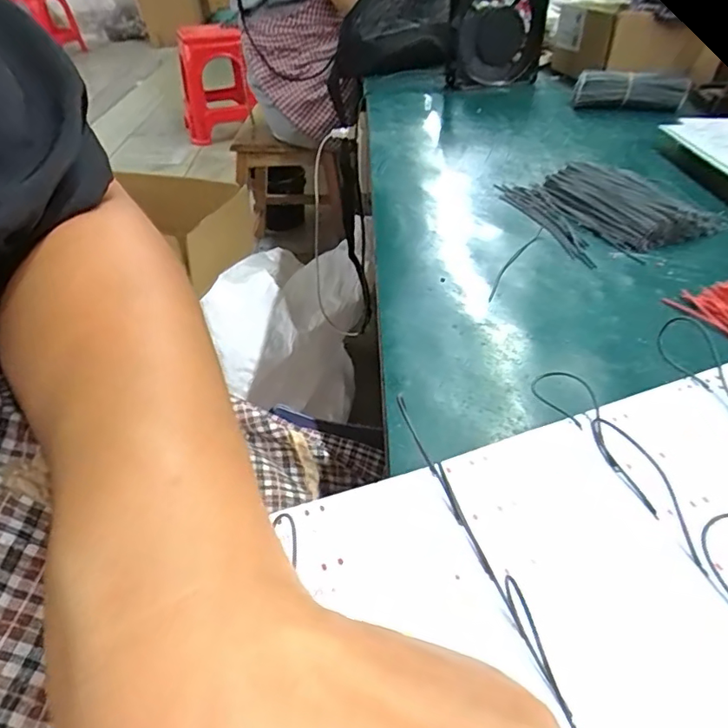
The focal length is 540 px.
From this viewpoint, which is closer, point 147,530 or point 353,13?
point 147,530

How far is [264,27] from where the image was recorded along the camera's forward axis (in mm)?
1177

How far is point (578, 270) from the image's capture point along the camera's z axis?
15.07 inches

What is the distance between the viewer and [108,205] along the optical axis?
0.23 m

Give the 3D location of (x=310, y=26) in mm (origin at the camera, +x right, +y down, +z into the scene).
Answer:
(-116, -730, 1174)

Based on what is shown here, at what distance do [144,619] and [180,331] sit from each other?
0.11m

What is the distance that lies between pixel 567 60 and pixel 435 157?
1.386 ft

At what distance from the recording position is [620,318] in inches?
13.41

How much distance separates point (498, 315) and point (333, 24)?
1067 millimetres

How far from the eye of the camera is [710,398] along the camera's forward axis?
0.25 metres

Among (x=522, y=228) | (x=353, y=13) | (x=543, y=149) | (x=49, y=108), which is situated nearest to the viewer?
(x=49, y=108)

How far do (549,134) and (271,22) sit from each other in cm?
86.0

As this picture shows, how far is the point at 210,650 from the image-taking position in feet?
0.33

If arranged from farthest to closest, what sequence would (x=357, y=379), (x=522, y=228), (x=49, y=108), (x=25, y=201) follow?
(x=357, y=379) → (x=522, y=228) → (x=49, y=108) → (x=25, y=201)

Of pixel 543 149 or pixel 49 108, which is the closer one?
pixel 49 108

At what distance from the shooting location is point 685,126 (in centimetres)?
55.9

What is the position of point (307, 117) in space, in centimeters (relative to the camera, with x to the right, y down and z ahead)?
(-13.0, -57.0, 125.5)

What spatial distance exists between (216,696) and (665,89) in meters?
0.73

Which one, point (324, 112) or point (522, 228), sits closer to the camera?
point (522, 228)

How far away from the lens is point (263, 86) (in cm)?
126.2

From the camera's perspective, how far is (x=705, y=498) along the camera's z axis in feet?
0.69

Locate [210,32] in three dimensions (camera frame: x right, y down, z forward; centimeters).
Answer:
(-65.0, -140.4, 229.6)

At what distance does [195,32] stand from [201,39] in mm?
35
